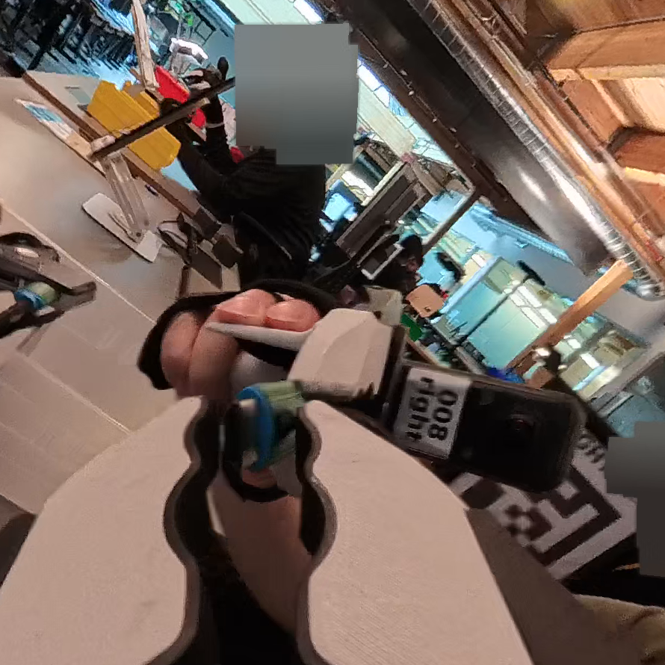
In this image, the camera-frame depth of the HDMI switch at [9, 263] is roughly 373 millimeters.
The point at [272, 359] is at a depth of 222 millimeters.
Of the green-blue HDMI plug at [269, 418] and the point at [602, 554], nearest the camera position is the green-blue HDMI plug at [269, 418].
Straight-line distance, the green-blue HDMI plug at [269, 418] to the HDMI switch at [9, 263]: 311 millimeters.
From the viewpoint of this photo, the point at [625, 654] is 70 millimeters away.
